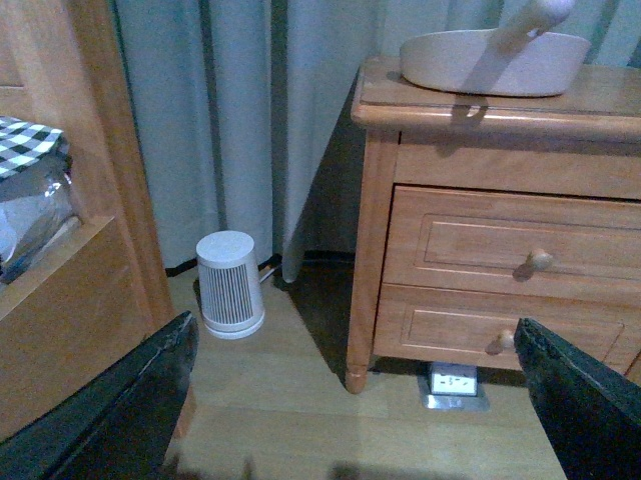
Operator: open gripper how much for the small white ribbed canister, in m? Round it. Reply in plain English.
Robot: Something like 0.12 m.
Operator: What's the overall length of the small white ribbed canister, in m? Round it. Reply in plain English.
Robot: About 0.22 m, I think.
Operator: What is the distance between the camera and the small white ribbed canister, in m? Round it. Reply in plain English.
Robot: Approximately 0.78 m.
